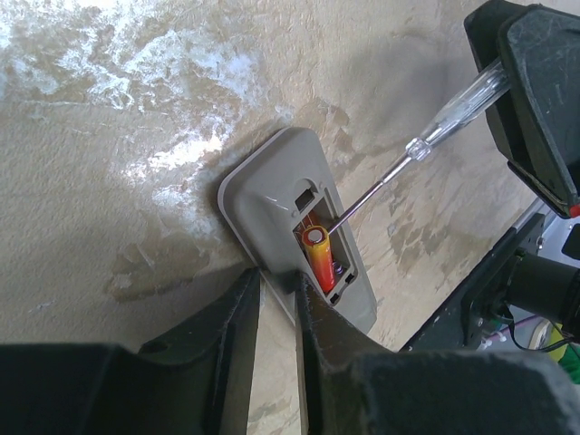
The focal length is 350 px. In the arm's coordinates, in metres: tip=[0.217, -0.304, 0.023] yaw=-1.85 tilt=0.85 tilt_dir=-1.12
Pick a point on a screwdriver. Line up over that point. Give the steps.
Screwdriver: pixel (490, 85)
Spot straight below the gripper: (276, 278)
Offset right in the image ~ 0.075 m
Offset up in the image ~ 0.078 m
Image right, in the arm's axes = (cos(yaw), sin(yaw)) = (cos(-1.85), sin(-1.85)) = (-0.276, -0.961)
Image up, in the arm's axes = (-sin(yaw), cos(yaw)) = (0.961, -0.276)
Move = offset right * image right + offset up * image up = 0.075 * (-0.276, -0.961) + 0.078 * (0.961, -0.276) = (0.054, -0.094) m
New position = tip + move = (0.217, -0.304) + (0.054, -0.094) = (0.271, -0.398) m
Length of the move = sqrt(0.054**2 + (-0.094)**2) = 0.108 m
Lined up to begin with (within 0.02 m)? 0.108 >= 0.02, so no
